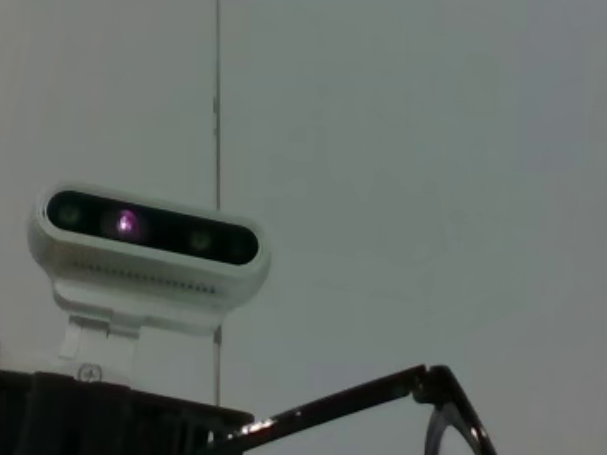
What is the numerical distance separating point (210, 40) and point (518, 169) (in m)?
0.24

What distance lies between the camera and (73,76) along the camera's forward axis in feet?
2.30

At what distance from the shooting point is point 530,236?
773 millimetres

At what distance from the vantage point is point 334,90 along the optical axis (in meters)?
0.73

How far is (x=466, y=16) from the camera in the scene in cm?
74.0

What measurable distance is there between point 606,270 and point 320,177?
0.23 meters

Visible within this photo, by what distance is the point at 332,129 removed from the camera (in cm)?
73.6

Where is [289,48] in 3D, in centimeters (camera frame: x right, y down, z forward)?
(-1.0, -12.4, 72.2)

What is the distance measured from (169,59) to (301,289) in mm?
188

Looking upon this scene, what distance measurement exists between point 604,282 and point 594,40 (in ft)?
0.59

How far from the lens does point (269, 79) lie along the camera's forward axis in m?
0.72

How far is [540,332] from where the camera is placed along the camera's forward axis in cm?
78.7

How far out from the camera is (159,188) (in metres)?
0.72

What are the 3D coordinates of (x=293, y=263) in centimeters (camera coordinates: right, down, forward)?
(-0.7, 2.6, 74.7)

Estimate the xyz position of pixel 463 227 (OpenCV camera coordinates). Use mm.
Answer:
(118, 0, 764)

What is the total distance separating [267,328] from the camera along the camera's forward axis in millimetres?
753

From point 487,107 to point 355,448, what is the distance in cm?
27.2

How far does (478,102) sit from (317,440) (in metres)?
0.28
